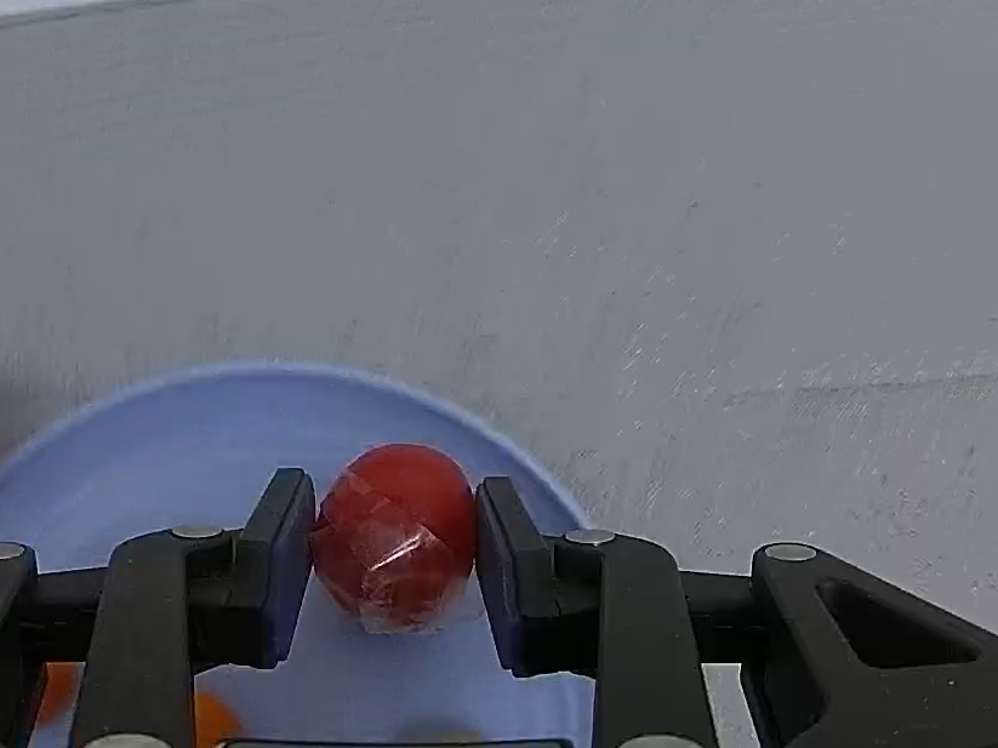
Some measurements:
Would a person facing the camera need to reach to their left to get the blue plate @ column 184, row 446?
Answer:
no
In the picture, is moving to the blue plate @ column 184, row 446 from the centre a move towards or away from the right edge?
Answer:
away from
